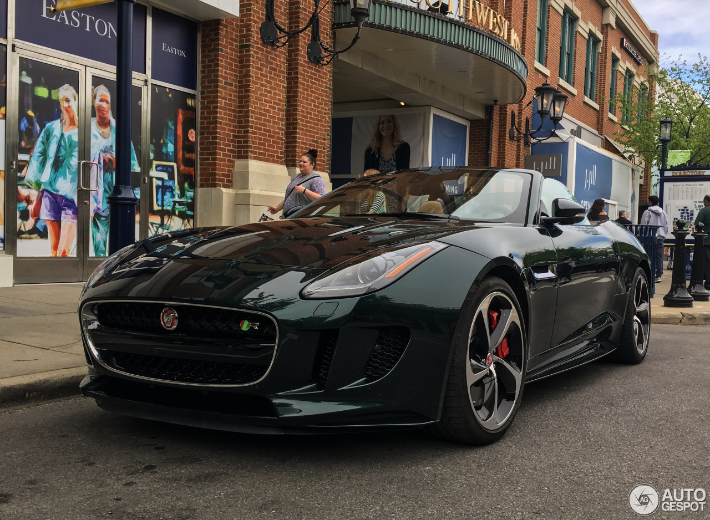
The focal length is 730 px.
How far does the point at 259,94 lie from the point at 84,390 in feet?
27.9

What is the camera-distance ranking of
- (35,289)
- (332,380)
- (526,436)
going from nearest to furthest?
(332,380) → (526,436) → (35,289)

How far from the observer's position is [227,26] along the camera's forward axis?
1082 cm

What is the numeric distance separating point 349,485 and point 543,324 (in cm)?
166

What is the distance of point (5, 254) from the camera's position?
27.2ft

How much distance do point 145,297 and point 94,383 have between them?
1.75ft

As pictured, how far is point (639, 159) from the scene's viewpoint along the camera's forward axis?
30.3 m

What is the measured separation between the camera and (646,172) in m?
36.0

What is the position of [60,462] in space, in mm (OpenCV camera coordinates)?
(-1219, 837, 3025)

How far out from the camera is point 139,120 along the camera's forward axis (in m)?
10.1

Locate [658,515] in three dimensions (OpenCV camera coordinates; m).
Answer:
(1.10, 0.93, 2.64)

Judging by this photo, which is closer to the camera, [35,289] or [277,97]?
[35,289]

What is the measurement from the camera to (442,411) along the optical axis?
318 cm

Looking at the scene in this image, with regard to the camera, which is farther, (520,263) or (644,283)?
(644,283)

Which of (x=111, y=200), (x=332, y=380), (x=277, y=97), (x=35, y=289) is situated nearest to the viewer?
(x=332, y=380)

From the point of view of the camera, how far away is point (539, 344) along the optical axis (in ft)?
13.0

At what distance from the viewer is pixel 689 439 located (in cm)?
364

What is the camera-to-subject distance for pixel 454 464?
122 inches

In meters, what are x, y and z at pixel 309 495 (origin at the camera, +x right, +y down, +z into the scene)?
(-0.17, 0.86, 2.68)

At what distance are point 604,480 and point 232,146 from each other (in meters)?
8.96

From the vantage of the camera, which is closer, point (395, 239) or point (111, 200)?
point (395, 239)

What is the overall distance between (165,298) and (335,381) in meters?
0.78

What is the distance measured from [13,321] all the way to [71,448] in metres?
3.19
